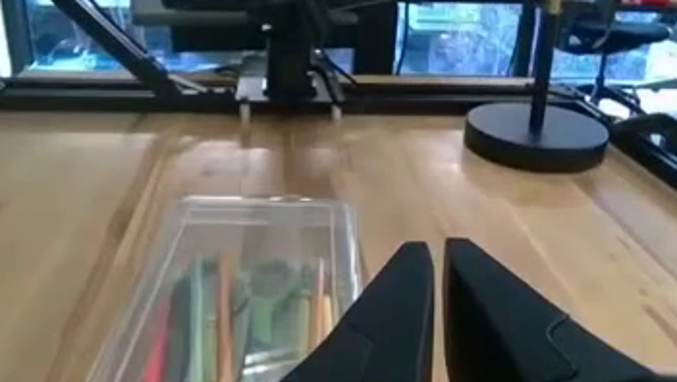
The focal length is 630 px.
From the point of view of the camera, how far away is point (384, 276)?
0.088 meters

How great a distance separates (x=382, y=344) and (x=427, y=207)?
46.7 cm

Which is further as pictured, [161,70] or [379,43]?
[379,43]

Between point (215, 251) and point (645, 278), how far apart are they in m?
0.307

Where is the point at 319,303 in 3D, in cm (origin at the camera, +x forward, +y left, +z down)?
(39.9, 1.1, 7.0)

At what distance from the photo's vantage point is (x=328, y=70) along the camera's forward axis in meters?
0.773

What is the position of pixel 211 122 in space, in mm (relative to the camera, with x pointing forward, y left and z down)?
(689, 138, -76)

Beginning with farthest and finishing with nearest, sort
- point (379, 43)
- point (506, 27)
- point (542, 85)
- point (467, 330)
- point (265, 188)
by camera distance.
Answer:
point (506, 27)
point (379, 43)
point (542, 85)
point (265, 188)
point (467, 330)

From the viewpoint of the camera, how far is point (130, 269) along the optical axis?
16.80 inches

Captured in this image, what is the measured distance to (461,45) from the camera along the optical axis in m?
3.196

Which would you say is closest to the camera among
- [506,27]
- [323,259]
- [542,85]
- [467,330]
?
[467,330]

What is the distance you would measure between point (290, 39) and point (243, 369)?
0.457 m

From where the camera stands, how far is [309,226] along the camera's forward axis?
491 millimetres

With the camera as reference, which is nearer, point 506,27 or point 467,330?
point 467,330

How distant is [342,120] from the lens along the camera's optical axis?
71.6 cm

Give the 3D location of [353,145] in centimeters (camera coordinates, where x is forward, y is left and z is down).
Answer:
(65.1, -1.7, -4.8)

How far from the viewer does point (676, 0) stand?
2.467 meters

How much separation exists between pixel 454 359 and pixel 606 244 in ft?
1.453

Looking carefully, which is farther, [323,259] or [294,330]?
[323,259]

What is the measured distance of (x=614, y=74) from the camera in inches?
147.12

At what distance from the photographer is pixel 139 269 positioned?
42.7 cm

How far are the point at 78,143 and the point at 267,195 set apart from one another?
0.706ft

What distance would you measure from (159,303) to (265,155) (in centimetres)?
25.0
